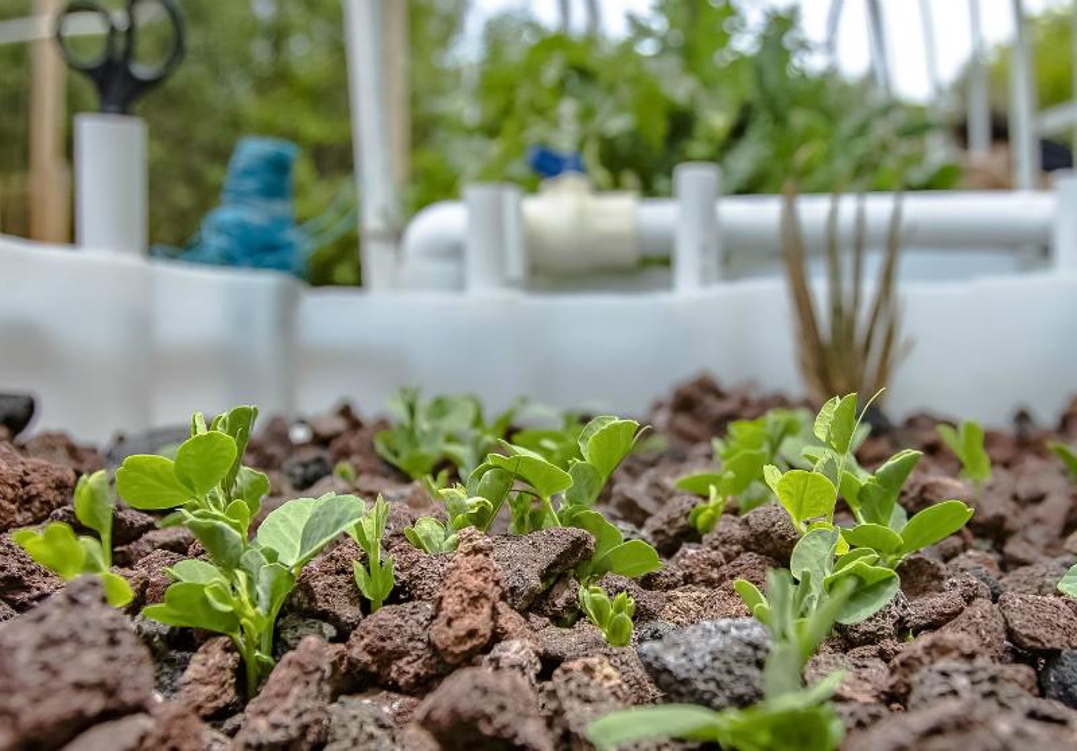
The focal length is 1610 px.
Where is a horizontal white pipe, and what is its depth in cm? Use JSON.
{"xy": [763, 224], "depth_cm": 118.9}
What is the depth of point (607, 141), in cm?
147.1
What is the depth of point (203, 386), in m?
1.083
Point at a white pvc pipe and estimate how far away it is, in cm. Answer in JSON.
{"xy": [111, 183], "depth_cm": 102.2}
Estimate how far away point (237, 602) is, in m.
0.541
